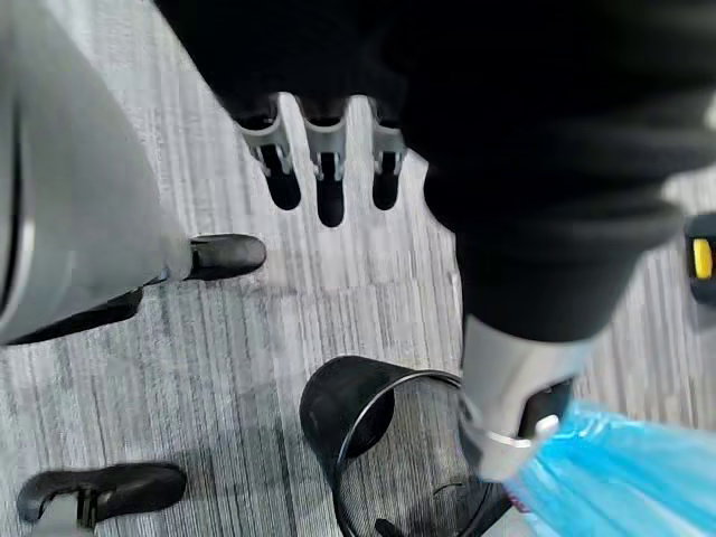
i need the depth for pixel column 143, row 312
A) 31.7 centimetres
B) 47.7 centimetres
B) 47.7 centimetres
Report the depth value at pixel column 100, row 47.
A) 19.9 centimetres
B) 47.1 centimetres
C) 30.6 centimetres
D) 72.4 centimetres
B) 47.1 centimetres
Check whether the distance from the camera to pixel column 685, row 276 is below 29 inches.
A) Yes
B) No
B) No
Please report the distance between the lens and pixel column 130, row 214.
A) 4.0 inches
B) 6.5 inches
B) 6.5 inches
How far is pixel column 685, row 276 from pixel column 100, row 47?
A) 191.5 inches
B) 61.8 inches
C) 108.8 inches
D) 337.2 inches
B) 61.8 inches
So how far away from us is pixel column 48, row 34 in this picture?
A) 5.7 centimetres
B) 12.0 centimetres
B) 12.0 centimetres
